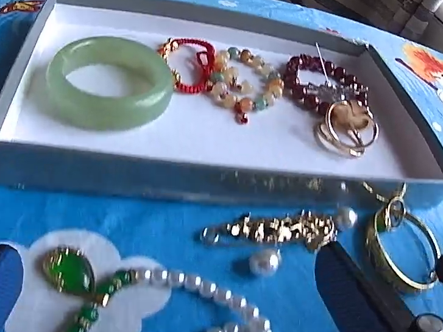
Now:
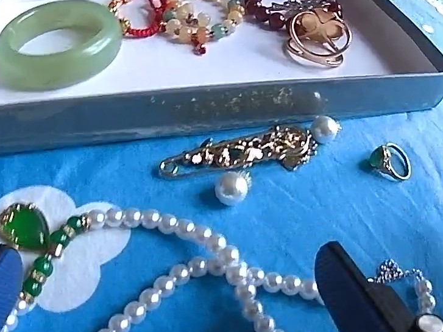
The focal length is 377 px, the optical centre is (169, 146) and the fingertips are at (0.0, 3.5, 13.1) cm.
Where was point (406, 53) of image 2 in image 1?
[420, 155]
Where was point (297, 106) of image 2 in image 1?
[323, 193]
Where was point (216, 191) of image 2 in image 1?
[250, 264]
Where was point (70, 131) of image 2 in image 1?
[118, 181]
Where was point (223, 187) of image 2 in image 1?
[257, 261]
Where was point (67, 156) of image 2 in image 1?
[113, 205]
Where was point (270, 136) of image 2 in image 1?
[299, 218]
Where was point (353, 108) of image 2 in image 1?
[370, 201]
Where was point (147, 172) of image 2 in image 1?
[189, 235]
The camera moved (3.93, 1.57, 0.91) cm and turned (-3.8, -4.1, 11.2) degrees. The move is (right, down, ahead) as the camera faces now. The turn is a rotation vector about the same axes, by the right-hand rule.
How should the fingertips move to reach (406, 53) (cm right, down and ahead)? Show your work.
In image 1: (420, 155)
Lens distortion: too large to triangulate
Estimated depth ≈ 22.2 cm
Right of the camera ≈ 16.7 cm
Down from the camera ≈ -6.5 cm
Offset = (right, down, depth) − fingertips = (16.7, -6.5, 22.2) − (0.0, 3.5, 13.1) = (16.7, -10.0, 9.1) cm
Between the fingers? no
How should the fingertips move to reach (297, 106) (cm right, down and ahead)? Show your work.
In image 1: (323, 193)
Lens distortion: too large to triangulate
Estimated depth ≈ 17.8 cm
Right of the camera ≈ 6.3 cm
Down from the camera ≈ -1.9 cm
Offset = (right, down, depth) − fingertips = (6.3, -1.9, 17.8) − (0.0, 3.5, 13.1) = (6.3, -5.4, 4.7) cm
Between the fingers? no
